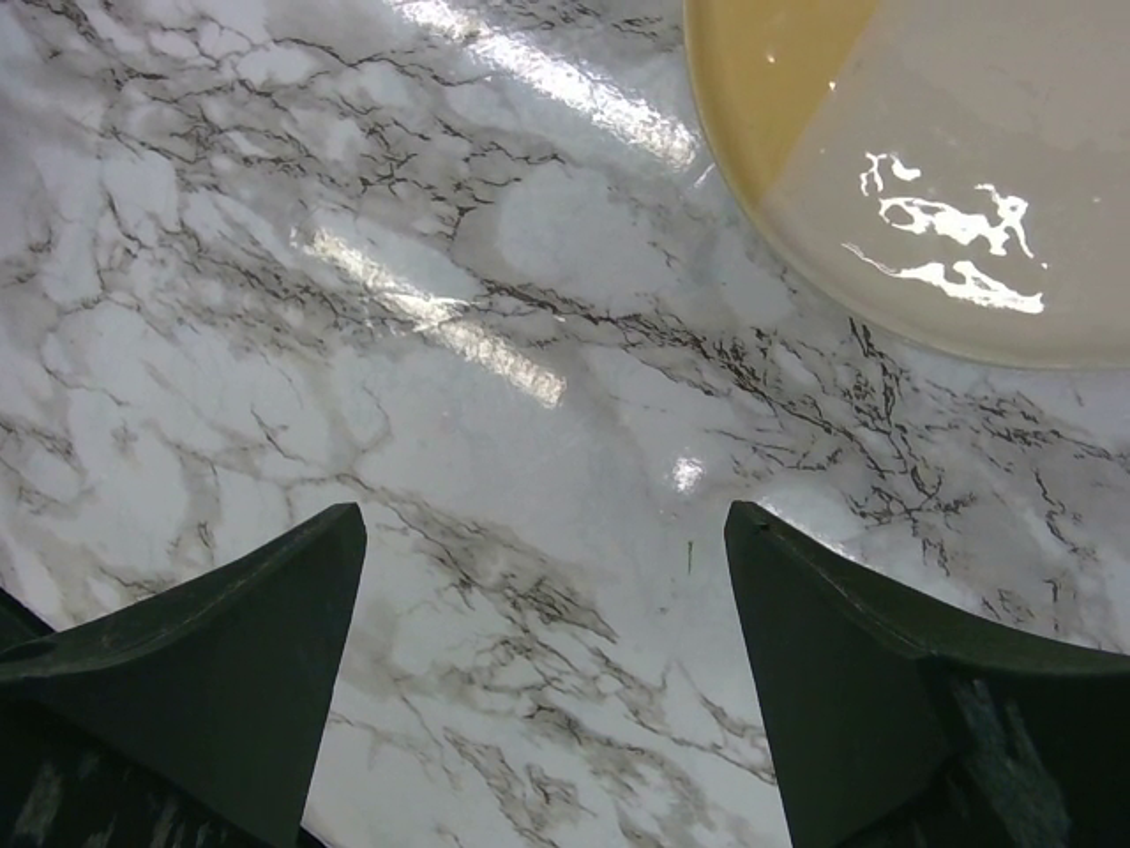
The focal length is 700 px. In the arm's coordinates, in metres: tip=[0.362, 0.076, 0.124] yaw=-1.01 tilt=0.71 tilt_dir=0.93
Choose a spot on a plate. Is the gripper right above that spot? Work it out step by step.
Plate: pixel (924, 151)
Where the gripper would land: (644, 418)
Gap right in the image ≈ 0.085 m
Gap up in the image ≈ 0.086 m
Image right, in the arm's axes = (cos(yaw), sin(yaw)) = (cos(-1.01), sin(-1.01)) = (0.532, -0.847)
Image up, in the arm's axes = (-sin(yaw), cos(yaw)) = (0.847, 0.532)
Move = gap right * image right + gap up * image up = 0.085 * (0.532, -0.847) + 0.086 * (0.847, 0.532) = (0.118, -0.026) m
New position = tip + move = (0.362, 0.076) + (0.118, -0.026) = (0.480, 0.050) m
Length of the move = sqrt(0.118^2 + (-0.026)^2) = 0.121 m
Lined up (within 0.02 m)? 0.121 >= 0.02, so no
